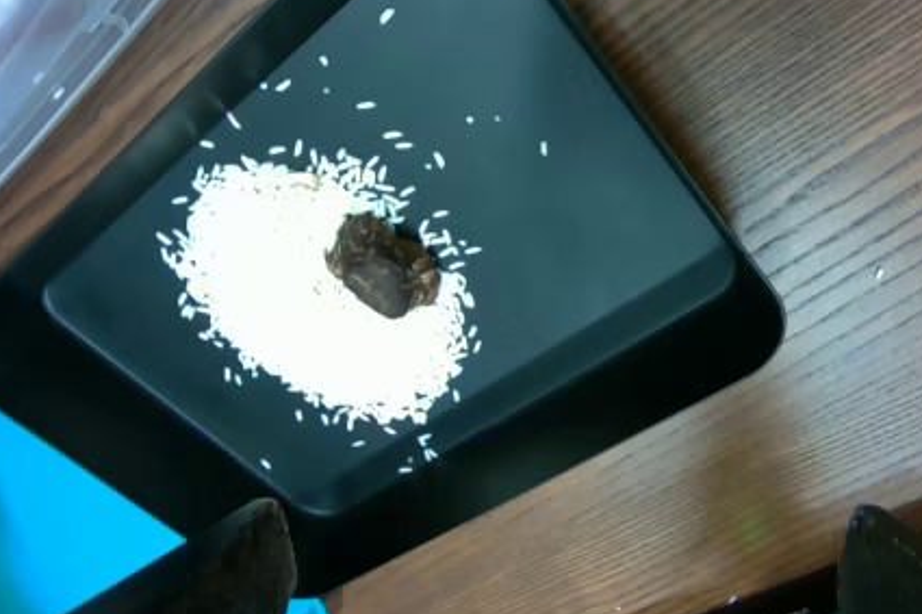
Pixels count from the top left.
hand lateral shift for the black tray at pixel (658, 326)	38 mm right
forward reach from the jaw tips to the black tray	183 mm
